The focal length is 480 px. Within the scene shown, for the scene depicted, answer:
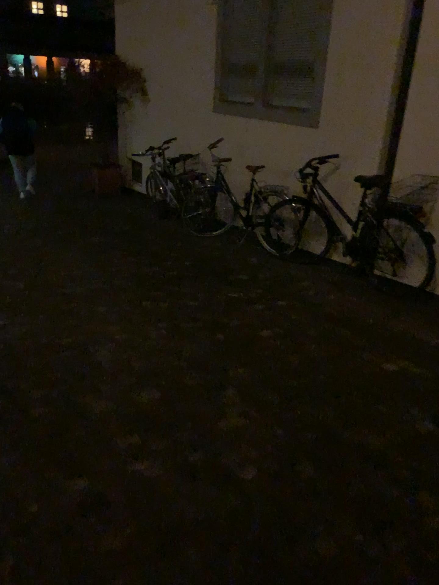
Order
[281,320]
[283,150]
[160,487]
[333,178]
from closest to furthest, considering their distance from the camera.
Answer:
[160,487]
[281,320]
[333,178]
[283,150]

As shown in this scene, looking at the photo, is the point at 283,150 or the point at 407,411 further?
the point at 283,150

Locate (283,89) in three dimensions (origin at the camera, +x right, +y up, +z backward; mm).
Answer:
(640, 1944, -4766)

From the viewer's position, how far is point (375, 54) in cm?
392

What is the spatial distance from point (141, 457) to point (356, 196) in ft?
10.6

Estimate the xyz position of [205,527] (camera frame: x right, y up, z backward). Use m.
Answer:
(-0.04, -0.82, -1.63)

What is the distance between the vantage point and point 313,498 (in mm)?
1768

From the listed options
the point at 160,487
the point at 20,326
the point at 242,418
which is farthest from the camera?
the point at 20,326

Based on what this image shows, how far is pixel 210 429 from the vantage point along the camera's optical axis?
2.17 m

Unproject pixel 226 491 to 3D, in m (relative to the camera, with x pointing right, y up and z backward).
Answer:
(0.03, -0.76, -1.80)

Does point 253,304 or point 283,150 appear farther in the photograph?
point 283,150

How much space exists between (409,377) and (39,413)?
195 centimetres

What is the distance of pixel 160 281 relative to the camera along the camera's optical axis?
418 cm

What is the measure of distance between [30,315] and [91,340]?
623 millimetres

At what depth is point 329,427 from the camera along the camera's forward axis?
7.23 ft

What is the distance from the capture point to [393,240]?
4.13m

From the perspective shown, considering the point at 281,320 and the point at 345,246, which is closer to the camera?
the point at 281,320

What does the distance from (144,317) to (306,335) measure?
44.2 inches

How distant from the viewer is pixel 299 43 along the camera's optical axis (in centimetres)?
449

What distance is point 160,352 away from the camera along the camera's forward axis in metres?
2.88

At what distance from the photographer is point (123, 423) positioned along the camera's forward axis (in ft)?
7.17

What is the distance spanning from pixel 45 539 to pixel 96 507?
0.60 ft

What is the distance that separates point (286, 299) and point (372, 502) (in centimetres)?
221
